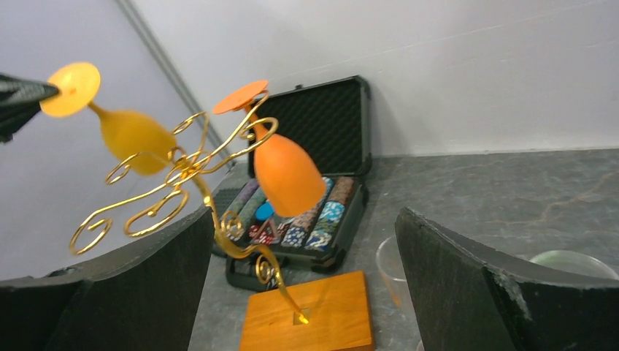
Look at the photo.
Relative to the jaws, the side-to-side position of the rack @ (189, 168) is 12.4 cm left.
